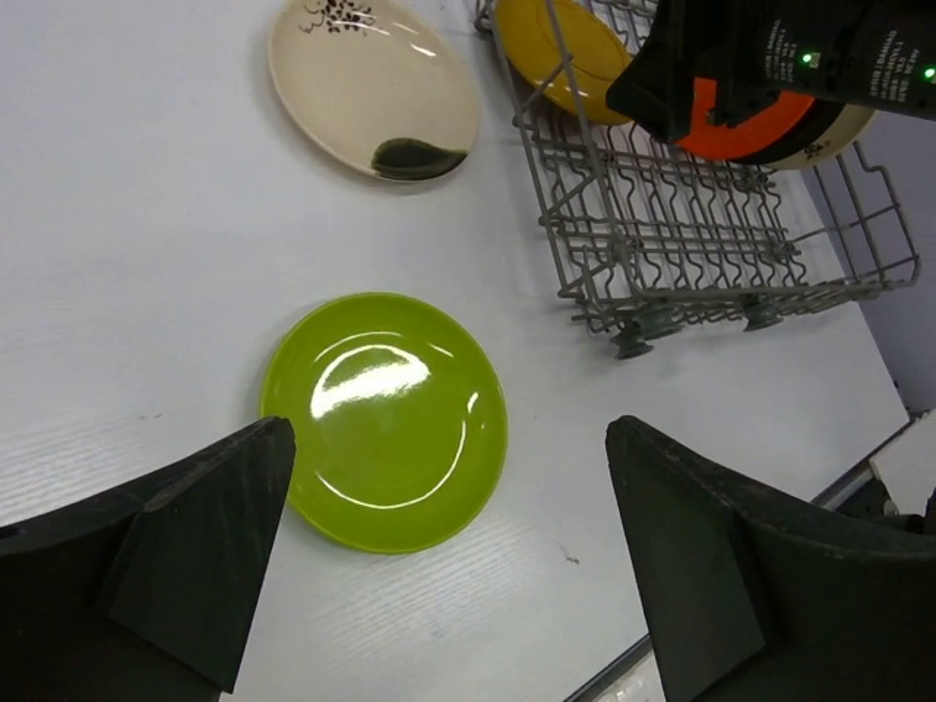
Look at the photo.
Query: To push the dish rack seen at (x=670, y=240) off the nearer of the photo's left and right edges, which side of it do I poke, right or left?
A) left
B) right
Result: A)
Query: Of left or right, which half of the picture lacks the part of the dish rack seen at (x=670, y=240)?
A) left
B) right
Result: A)
